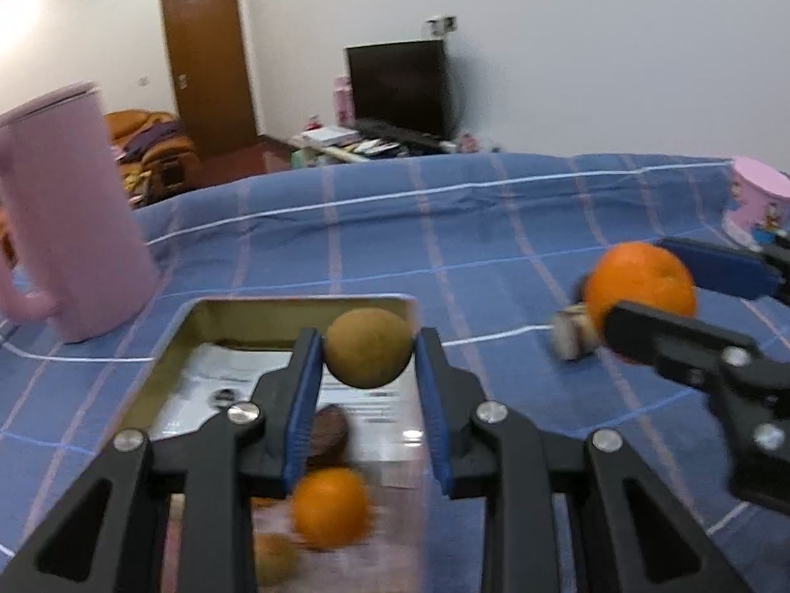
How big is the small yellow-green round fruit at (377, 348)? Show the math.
Actual size ≈ 2.7 cm
Opposite edges: (325, 348), (412, 348)
Size in pixels = 412 - 325 = 87 px
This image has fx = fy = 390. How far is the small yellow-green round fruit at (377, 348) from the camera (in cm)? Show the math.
Depth = focal length × actual size / size in pixels = 390 × 2.7 / 87 = 12.1 cm
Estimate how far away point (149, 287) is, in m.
0.332
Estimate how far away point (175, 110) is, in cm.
362.3
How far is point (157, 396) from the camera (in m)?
0.189
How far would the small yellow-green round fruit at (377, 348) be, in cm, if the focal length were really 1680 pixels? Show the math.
Depth = focal length × actual size / size in pixels = 1680 × 2.7 / 87 = 52.1 cm
